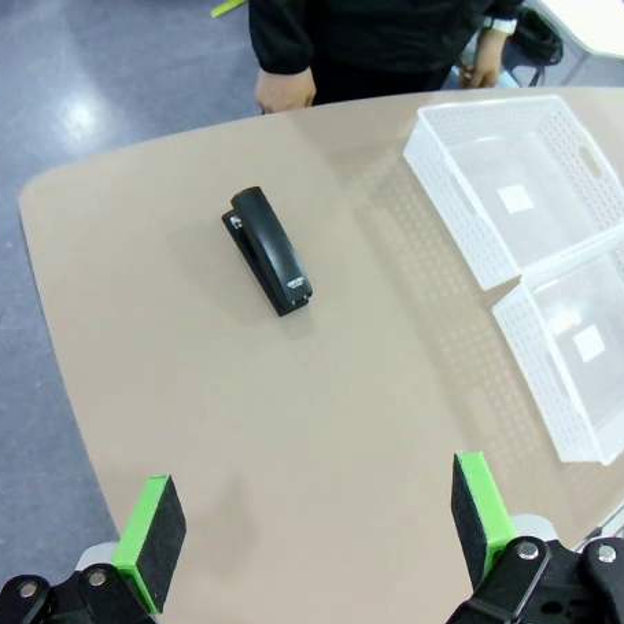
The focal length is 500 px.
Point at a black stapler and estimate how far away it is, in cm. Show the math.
Location: (257, 232)
Edges: (236, 195), (298, 307)
Span in pixels = sqrt((298 - 236)^2 + (307 - 195)^2) = 128 px
Real span ≈ 11.6 cm
Depth = focal length * real span / span in pixels = 500 * 11.6 / 128 = 45.3 cm
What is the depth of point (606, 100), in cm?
73.2
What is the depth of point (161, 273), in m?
0.461
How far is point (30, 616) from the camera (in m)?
0.079
